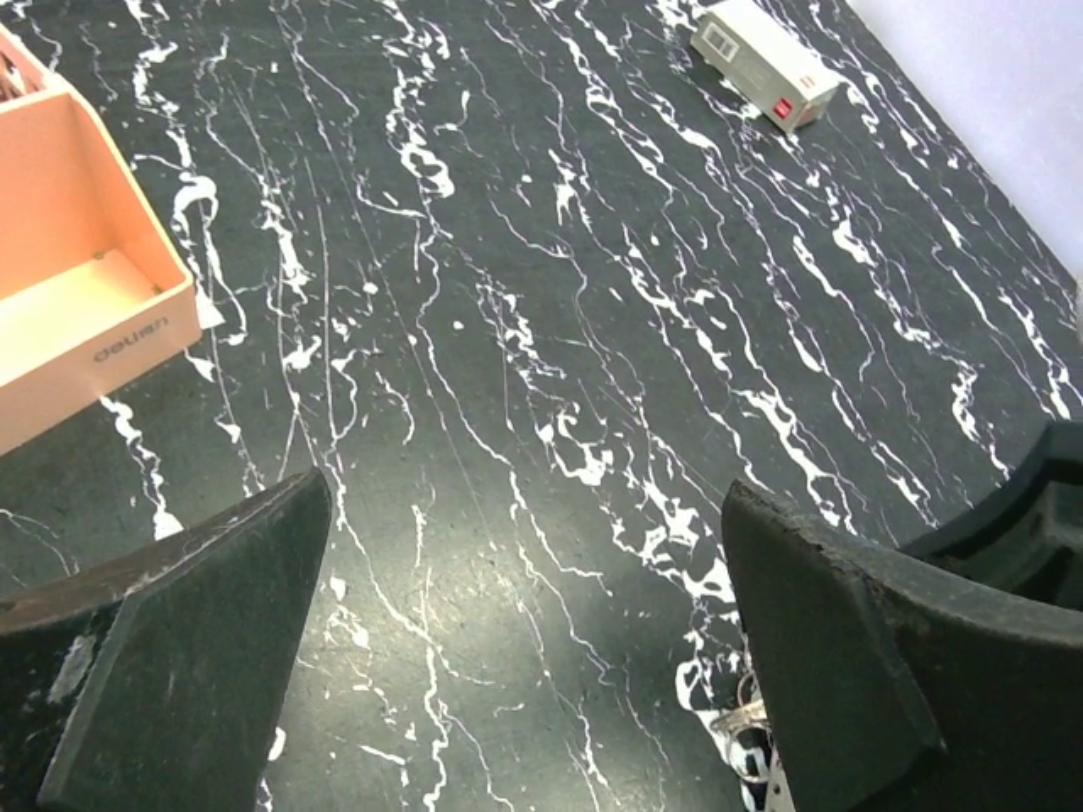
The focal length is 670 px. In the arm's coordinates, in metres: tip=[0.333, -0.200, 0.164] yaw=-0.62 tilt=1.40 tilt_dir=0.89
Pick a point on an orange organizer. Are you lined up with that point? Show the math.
Orange organizer: pixel (127, 347)
Spot straight below the gripper: (405, 627)
Gap right in the picture ≈ -0.126 m
Gap up in the picture ≈ 0.096 m
Picture right, in the arm's axes = (cos(yaw), sin(yaw)) = (cos(-0.62), sin(-0.62)) = (0.814, -0.581)
Picture up, in the arm's axes = (-sin(yaw), cos(yaw)) = (0.581, 0.814)
Move = gap right * picture right + gap up * picture up = -0.126 * (0.814, -0.581) + 0.096 * (0.581, 0.814) = (-0.047, 0.151) m
New position = tip + move = (0.333, -0.200) + (-0.047, 0.151) = (0.286, -0.049) m
Length of the move = sqrt((-0.047)^2 + 0.151^2) = 0.158 m
Lined up (within 0.02 m)? 0.158 >= 0.02, so no
